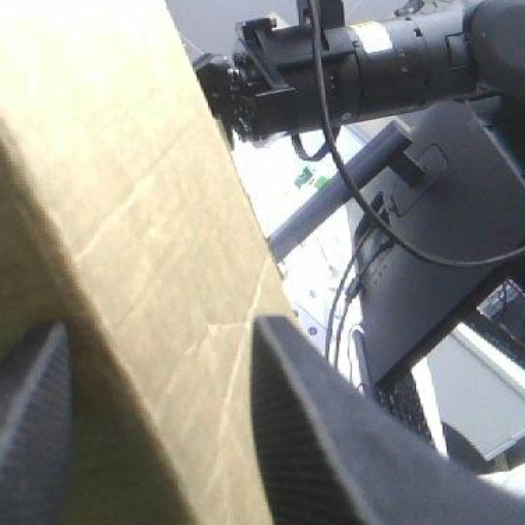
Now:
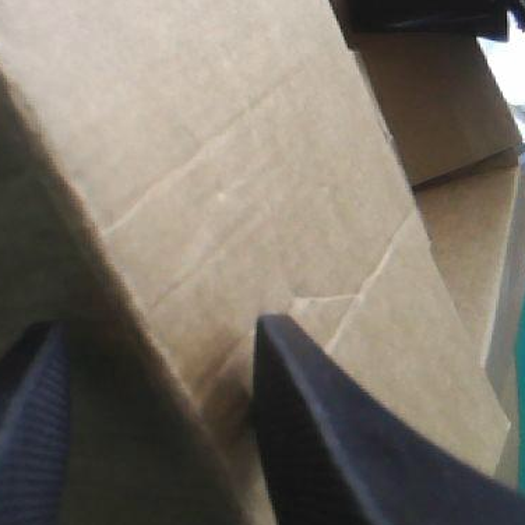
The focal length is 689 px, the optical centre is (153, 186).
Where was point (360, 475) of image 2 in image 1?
on the gripper
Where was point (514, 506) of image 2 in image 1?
on the gripper
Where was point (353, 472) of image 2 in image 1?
on the gripper
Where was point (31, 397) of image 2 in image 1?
on the gripper
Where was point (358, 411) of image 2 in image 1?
on the gripper
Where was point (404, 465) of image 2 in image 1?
on the gripper
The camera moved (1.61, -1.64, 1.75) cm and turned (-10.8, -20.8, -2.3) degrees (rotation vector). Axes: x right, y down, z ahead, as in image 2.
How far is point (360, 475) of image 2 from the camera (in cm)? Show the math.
Match in image 1: it moves with the camera, so can't triangulate
Depth ≈ 7.1 cm
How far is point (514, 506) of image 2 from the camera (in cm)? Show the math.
Match in image 1: it moves with the camera, so can't triangulate
Depth ≈ 6.5 cm
